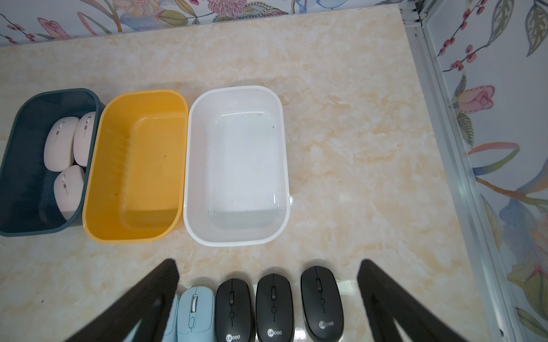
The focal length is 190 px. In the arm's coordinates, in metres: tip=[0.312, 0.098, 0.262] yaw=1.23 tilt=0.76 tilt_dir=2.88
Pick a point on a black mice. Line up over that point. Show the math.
Black mice: pixel (274, 298)
Going straight down, the gripper lands at: (278, 240)
Offset right in the image ≈ -0.006 m
Offset up in the image ≈ -0.076 m
Image right, in the arm's axes = (cos(yaw), sin(yaw)) = (cos(1.23), sin(1.23)) = (0.334, 0.942)
Image up, in the arm's axes = (-sin(yaw), cos(yaw)) = (-0.942, 0.334)
Move = offset right · image right + offset up · image up = -0.006 · (0.334, 0.942) + (-0.076) · (-0.942, 0.334) = (0.070, -0.031) m
Target = tip + move = (0.312, 0.098) + (0.070, -0.031) = (0.382, 0.067) m
Length of the move = √(0.070² + (-0.031)²) = 0.077 m
Lined up already (within 0.02 m)? 0.077 ≥ 0.02, so no
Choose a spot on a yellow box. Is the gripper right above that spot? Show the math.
Yellow box: pixel (136, 184)
Going straight down, the gripper lands at: (278, 240)
Offset right in the image ≈ -0.277 m
Offset up in the image ≈ 0.091 m
Image right, in the arm's axes = (cos(yaw), sin(yaw)) = (cos(1.23), sin(1.23)) = (0.334, 0.942)
Image up, in the arm's axes = (-sin(yaw), cos(yaw)) = (-0.942, 0.334)
Move = offset right · image right + offset up · image up = -0.277 · (0.334, 0.942) + 0.091 · (-0.942, 0.334) = (-0.178, -0.231) m
Target = tip + move = (0.312, 0.098) + (-0.178, -0.231) = (0.134, -0.133) m
Length of the move = √((-0.178)² + (-0.231)²) = 0.292 m
Lined up (within 0.02 m)? 0.292 ≥ 0.02, so no
